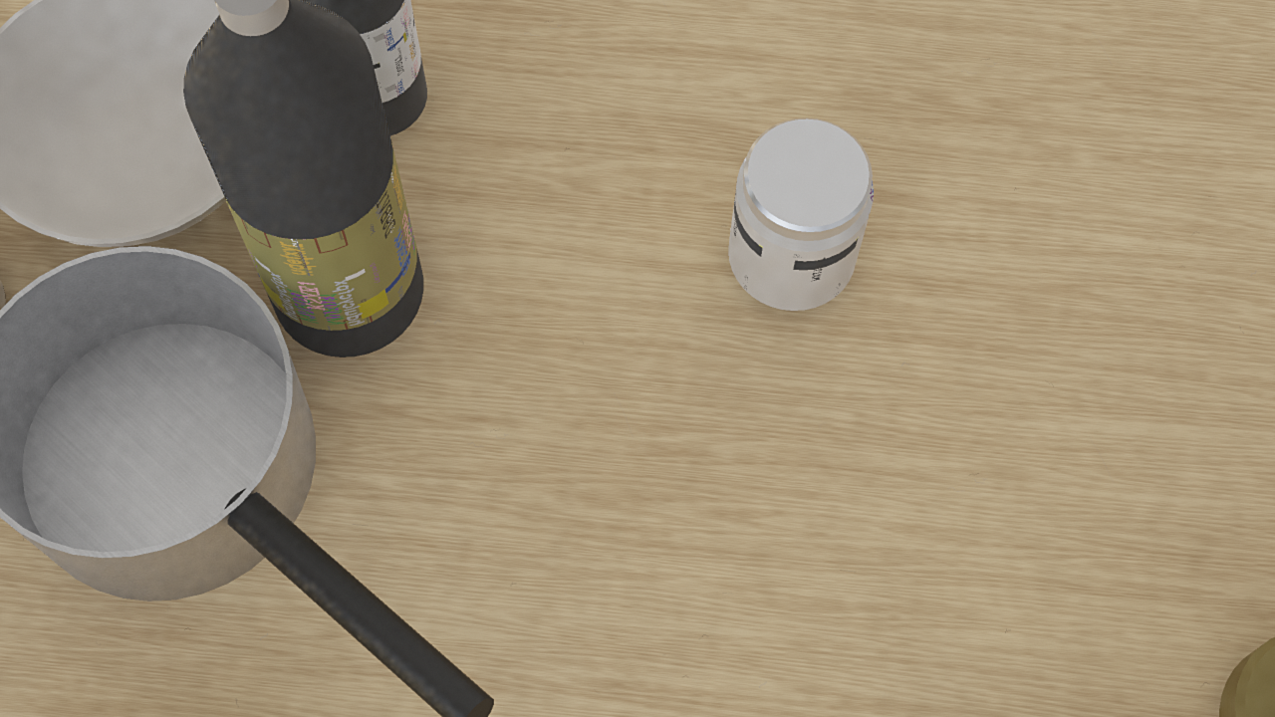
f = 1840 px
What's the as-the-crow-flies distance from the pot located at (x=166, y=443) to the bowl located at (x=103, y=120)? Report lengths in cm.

21.2 cm

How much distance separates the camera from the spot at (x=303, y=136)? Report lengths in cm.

82.7 cm

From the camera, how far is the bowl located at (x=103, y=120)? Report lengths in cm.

110.0 cm

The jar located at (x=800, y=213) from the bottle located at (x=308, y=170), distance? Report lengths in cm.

26.8 cm

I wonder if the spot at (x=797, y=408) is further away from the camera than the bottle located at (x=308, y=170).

Yep

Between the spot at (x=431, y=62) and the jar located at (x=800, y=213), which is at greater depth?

The spot at (x=431, y=62)

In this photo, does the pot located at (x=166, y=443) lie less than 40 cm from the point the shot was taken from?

Nope

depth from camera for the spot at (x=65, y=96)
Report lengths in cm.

109.7 cm

